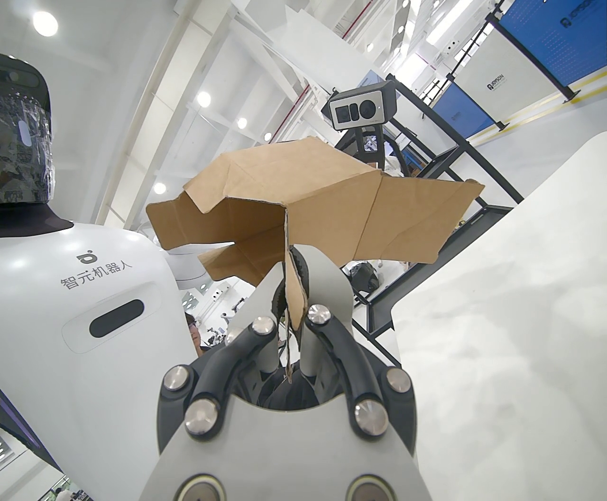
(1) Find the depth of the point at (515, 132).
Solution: Close to 1972 mm.
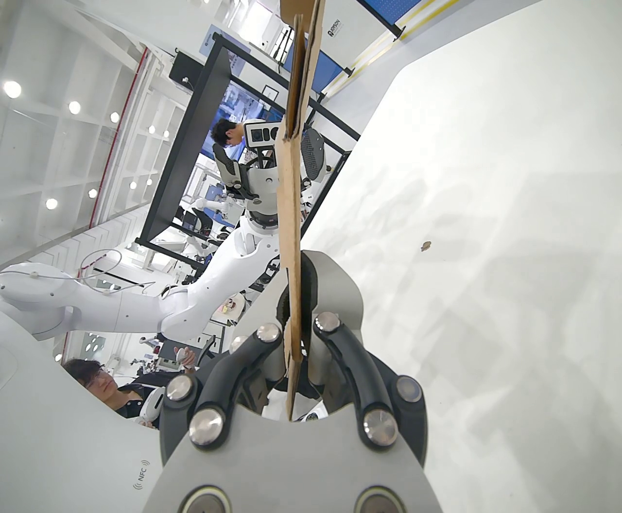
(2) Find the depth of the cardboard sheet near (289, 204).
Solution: Close to 101 mm.
